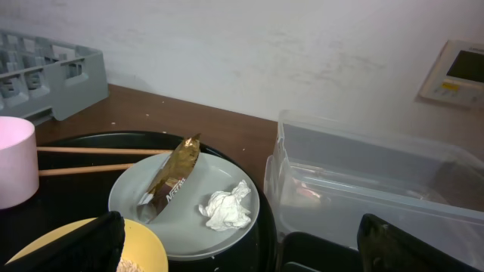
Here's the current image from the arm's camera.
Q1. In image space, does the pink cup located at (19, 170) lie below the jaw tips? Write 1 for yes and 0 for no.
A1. 0

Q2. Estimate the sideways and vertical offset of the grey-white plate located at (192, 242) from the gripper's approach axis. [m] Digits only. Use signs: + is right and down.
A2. -0.054, 0.151

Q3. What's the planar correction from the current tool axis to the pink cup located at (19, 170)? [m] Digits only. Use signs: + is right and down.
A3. -0.237, 0.071

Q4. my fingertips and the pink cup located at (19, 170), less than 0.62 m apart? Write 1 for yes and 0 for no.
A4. 1

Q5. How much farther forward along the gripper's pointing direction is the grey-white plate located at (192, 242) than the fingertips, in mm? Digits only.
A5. 127

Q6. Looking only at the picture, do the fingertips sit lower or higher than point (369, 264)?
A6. higher

